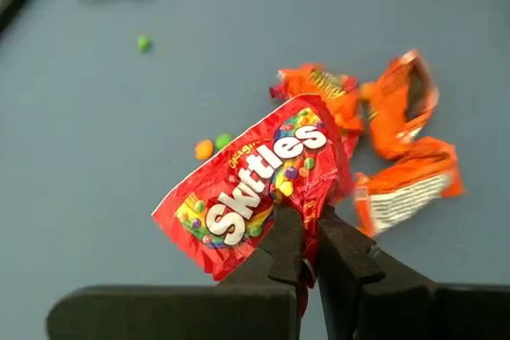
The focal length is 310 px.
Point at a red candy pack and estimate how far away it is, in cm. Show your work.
Position in the image: (281, 164)
Edges: (196, 261), (342, 147)
Size in pixels = √((342 − 196)² + (261 − 147)²) = 185 px
Real size ≈ 6.5 cm
Depth = focal length × real size / size in pixels = 310 × 6.5 / 185 = 10.9 cm
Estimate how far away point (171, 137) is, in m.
0.26
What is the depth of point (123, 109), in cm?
28.2
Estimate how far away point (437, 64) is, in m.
0.23
